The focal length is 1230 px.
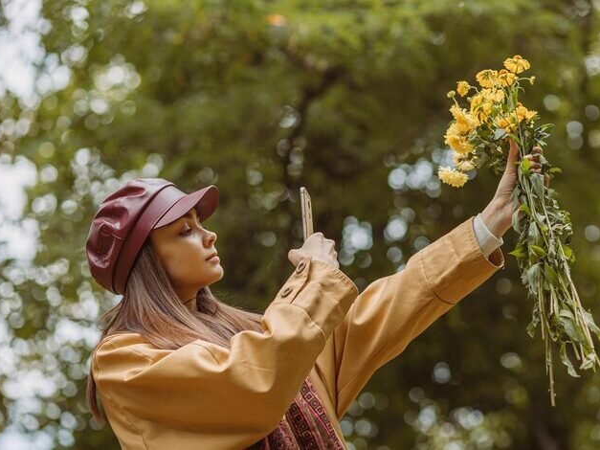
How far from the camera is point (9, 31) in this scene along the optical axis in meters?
6.69

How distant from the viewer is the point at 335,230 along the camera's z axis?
7559mm

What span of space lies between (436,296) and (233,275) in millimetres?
4647

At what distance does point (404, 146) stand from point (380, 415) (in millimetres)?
1841

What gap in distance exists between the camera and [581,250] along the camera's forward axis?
25.3ft

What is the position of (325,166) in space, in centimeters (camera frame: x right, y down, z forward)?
(16, -36, 757)

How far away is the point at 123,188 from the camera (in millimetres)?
3116

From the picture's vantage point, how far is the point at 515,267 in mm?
7510

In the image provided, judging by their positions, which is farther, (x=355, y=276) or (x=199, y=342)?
(x=355, y=276)

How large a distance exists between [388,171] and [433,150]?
1.26 ft

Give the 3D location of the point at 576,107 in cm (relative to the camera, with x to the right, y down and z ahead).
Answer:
(170, -72, 757)

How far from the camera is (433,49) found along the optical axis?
6.98 m

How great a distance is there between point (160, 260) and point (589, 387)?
5.98 meters

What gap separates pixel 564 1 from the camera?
7.36 metres

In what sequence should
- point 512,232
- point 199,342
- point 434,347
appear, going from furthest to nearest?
1. point 434,347
2. point 512,232
3. point 199,342

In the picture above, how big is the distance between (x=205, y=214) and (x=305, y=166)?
441 centimetres

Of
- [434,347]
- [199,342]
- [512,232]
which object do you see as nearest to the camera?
[199,342]

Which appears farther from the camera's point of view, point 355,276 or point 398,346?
point 355,276

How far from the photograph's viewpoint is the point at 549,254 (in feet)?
9.38

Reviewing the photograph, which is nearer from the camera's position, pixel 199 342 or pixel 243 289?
pixel 199 342

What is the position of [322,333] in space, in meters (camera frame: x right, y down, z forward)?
(0.05, 0.24, 2.73)

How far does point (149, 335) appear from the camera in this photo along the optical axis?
2.94 metres

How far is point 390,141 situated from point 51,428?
109 inches
